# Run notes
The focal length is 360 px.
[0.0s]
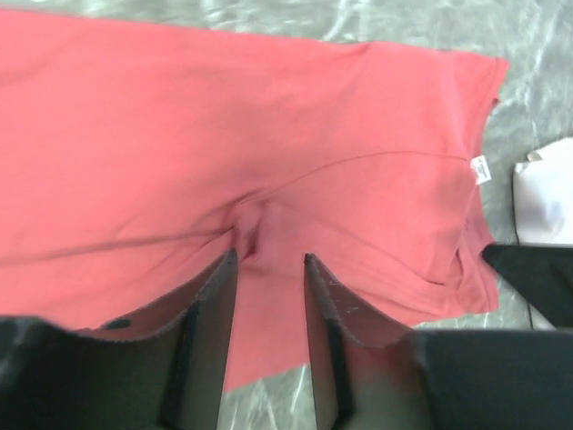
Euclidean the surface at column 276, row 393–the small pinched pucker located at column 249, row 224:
13.6 cm
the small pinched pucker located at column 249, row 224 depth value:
24.9 cm
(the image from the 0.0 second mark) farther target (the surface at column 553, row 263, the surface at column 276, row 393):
the surface at column 276, row 393
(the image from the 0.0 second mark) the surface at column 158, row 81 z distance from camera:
22.0 cm
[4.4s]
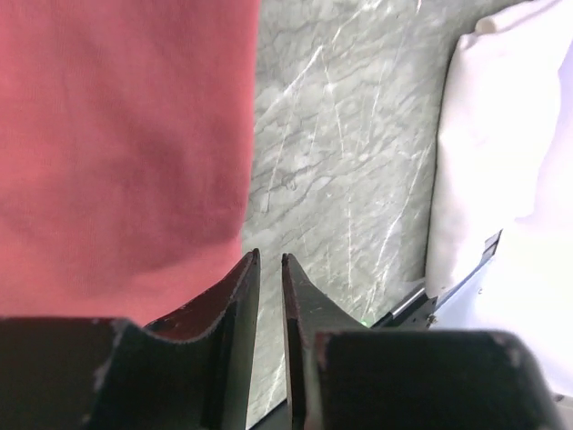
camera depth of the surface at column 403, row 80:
23.1 cm
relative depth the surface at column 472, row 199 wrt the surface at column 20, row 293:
19.0 cm
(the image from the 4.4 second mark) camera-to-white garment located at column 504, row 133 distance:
30.1 cm
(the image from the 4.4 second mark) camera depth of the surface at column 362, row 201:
25.5 cm
